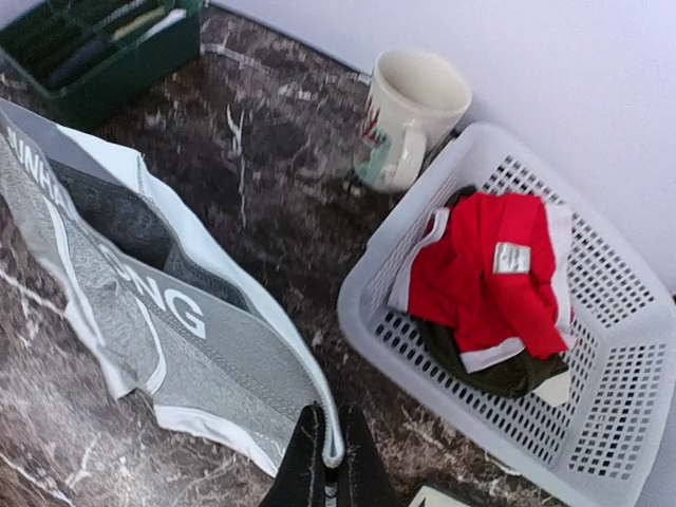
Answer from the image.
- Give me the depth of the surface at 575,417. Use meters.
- It's roughly 0.316 meters from the lens.
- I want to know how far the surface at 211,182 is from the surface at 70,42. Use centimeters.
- My estimate is 35.5 centimeters.
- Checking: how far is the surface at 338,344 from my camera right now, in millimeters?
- Depth: 322 millimeters.
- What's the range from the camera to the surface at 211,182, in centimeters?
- Estimated at 36.8 centimeters.
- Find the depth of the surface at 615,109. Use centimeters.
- Maybe 30.1 centimeters.
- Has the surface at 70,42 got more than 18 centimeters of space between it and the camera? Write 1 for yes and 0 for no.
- 1
